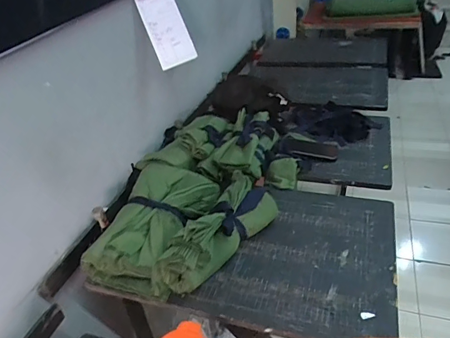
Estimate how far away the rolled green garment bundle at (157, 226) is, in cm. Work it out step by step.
Endpoints: (188, 169), (116, 289)
Real span ≈ 32.0 cm
Span in the image = √((188 - 116)² + (289 - 169)²) = 140 px
Focal length ≈ 380 px
Distance = focal length · real span / span in the image = 380 · 32.0 / 140 = 86.9 cm
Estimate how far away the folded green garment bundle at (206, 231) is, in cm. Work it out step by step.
Endpoints: (154, 296), (264, 187)
Real span ≈ 32.2 cm
Span in the image = √((264 - 154)² + (296 - 187)²) = 155 px
Distance = focal length · real span / span in the image = 380 · 32.2 / 155 = 78.9 cm
